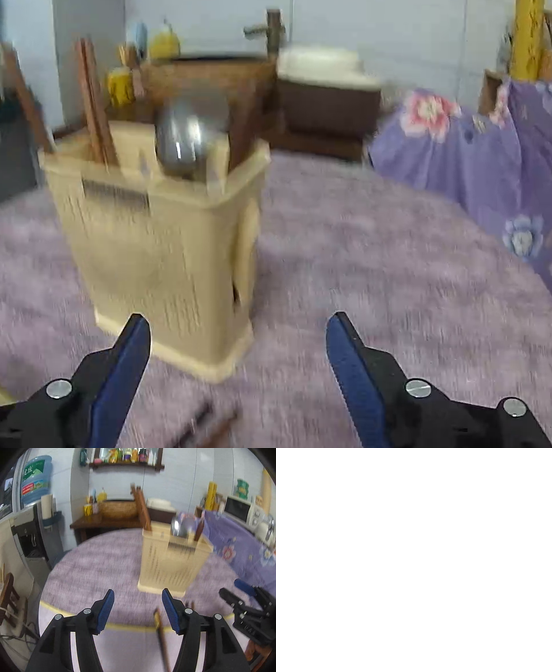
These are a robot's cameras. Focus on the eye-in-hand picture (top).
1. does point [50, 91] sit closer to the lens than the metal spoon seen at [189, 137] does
No
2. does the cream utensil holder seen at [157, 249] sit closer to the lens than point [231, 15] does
Yes
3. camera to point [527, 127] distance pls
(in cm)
75.6 centimeters
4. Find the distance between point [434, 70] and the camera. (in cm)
104.4 centimeters
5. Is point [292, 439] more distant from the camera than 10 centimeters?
Yes
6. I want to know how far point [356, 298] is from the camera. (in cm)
32.4 centimeters
